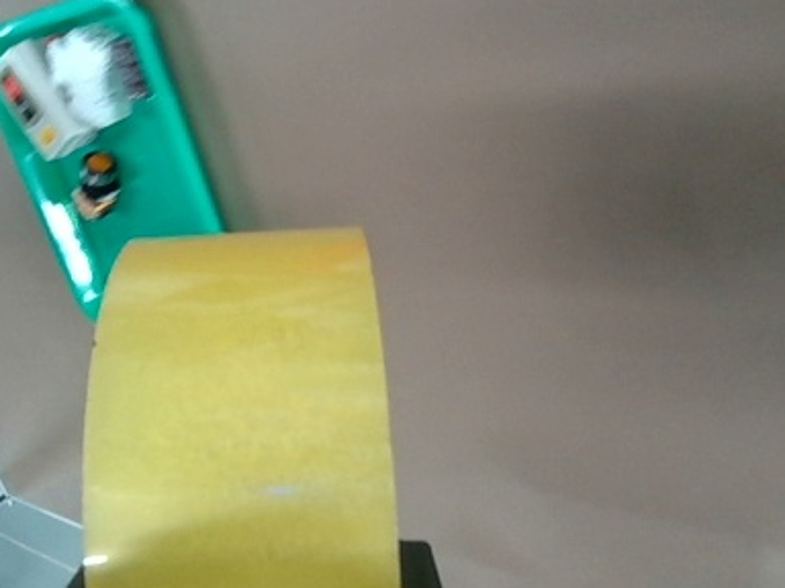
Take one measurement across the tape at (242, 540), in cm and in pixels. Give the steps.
Real size ≈ 4.7 cm
Edges: (85, 511), (391, 489)
Size in the image = √((391 - 85)² + (511 - 489)²) = 307 px
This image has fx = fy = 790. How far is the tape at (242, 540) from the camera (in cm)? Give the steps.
Distance = focal length · real size / size in the image = 790 · 4.7 / 307 = 12.1 cm
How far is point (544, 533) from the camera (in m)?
0.69
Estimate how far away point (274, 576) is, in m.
0.12
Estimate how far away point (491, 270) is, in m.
0.59
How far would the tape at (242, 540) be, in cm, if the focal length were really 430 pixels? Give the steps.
Distance = focal length · real size / size in the image = 430 · 4.7 / 307 = 6.6 cm
